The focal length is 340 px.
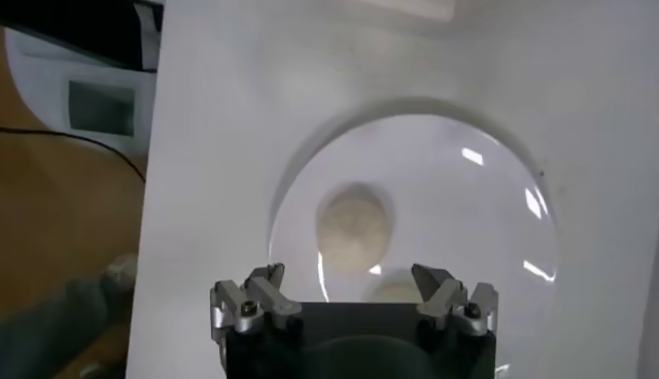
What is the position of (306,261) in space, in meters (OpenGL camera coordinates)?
(-0.029, -0.075, -0.362)

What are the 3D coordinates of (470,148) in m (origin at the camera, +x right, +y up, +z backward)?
(0.148, 0.046, -0.363)

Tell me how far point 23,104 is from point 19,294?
2.031 feet

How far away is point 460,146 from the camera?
0.364 m

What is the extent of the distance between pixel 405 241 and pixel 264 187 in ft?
0.548

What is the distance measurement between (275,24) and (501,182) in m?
0.302

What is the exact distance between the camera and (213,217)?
1.219 ft

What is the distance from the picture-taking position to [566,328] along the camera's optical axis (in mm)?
391

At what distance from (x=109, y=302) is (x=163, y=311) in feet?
2.666

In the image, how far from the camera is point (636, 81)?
1.249 feet

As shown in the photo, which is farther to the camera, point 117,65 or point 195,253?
point 117,65

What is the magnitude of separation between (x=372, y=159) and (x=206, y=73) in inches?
7.98

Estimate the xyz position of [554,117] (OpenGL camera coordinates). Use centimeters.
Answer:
(25.1, 8.3, -38.0)

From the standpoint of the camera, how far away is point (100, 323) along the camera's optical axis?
93.9 centimetres

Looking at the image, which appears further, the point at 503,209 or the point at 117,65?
the point at 117,65

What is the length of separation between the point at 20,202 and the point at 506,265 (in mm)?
1414

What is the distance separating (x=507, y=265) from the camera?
1.237 ft

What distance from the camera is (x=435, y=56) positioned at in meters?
0.373

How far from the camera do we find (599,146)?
0.383 metres

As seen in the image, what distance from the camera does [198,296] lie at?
0.375m
